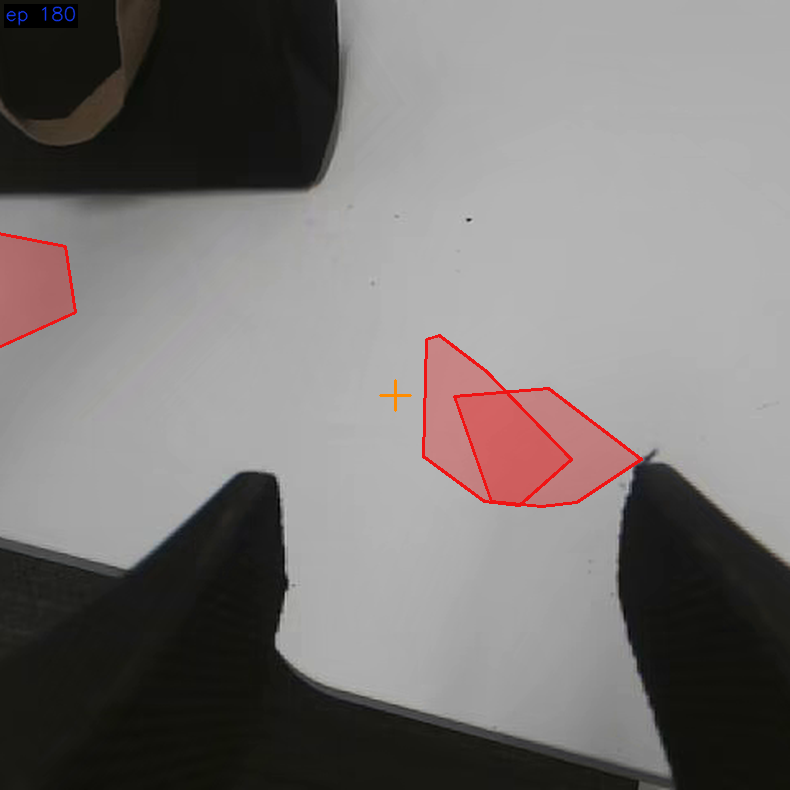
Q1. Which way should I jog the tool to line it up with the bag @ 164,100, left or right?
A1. left

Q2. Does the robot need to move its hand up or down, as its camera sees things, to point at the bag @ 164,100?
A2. up

